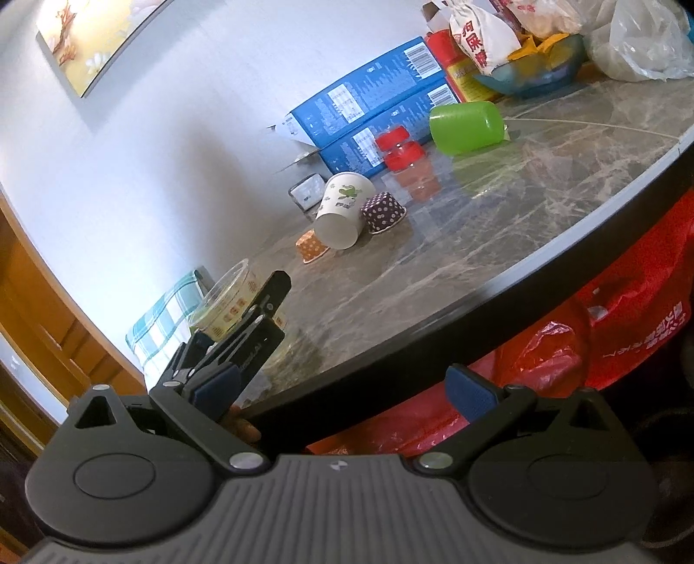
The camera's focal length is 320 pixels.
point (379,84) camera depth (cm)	54
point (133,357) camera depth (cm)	116
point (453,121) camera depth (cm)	35
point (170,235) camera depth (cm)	94
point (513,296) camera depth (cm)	17
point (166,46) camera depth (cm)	65
